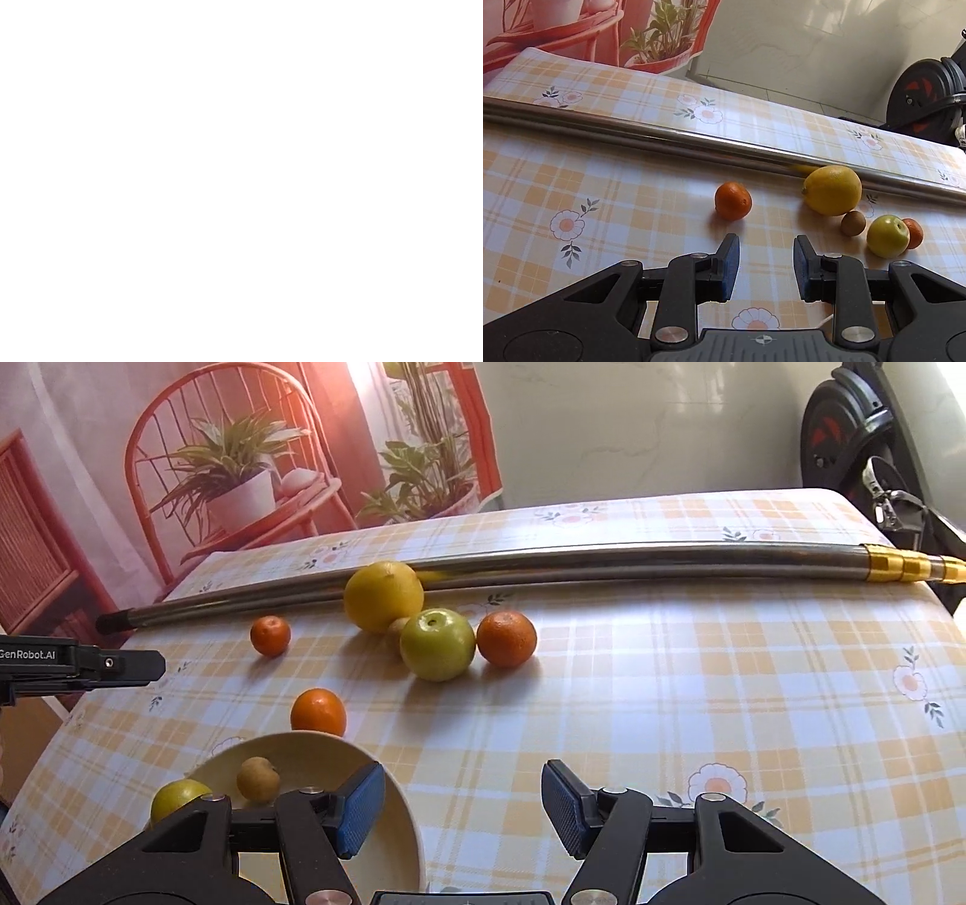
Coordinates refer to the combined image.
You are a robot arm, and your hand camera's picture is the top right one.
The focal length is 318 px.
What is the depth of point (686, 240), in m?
0.263
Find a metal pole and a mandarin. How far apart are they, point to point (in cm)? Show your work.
Metal pole: at (643, 131), depth ≈ 30.5 cm
Mandarin: at (732, 201), depth ≈ 27.8 cm
Gap in the image plane ≈ 11.6 cm
Depth gap = 30.5 − 27.8 = 2.7 cm
Straight-line distance = √(gap in the image plane² + depth gap²) = √(11.6² + 2.7²) = 11.9 cm
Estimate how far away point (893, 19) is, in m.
1.324
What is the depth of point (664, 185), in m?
0.296
